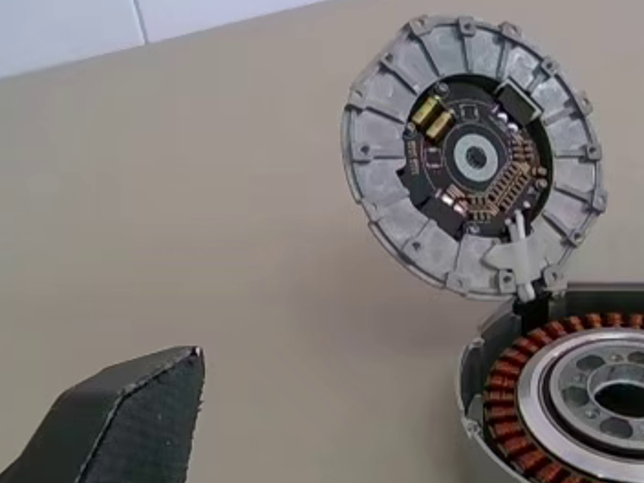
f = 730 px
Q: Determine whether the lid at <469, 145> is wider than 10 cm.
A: no
